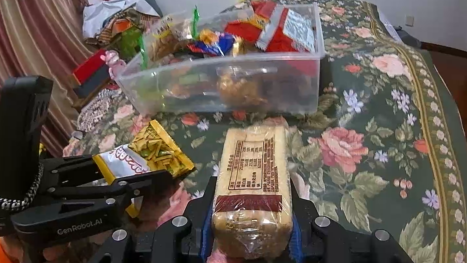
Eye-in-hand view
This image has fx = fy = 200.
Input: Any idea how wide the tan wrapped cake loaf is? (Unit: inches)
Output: 1.4 inches
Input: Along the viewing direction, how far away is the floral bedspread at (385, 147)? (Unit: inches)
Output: 6.1 inches
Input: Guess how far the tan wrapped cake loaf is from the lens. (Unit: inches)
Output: 4.0 inches
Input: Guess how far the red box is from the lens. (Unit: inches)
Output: 35.3 inches
